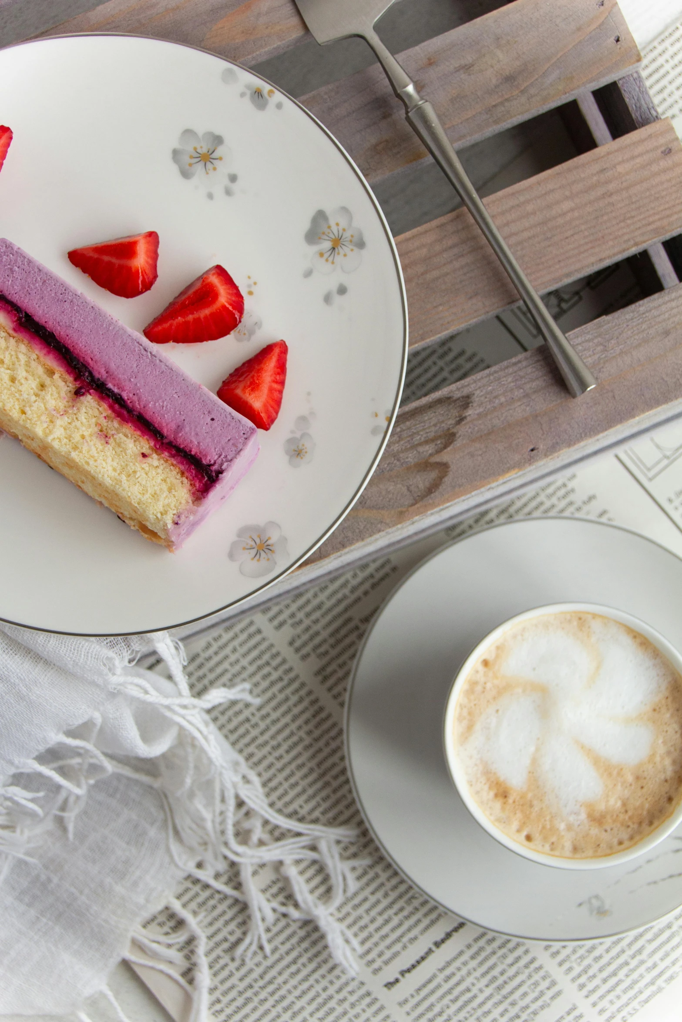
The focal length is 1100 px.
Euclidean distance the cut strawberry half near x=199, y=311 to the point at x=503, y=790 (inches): 8.2
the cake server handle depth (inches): 14.9
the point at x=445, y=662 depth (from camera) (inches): 17.2
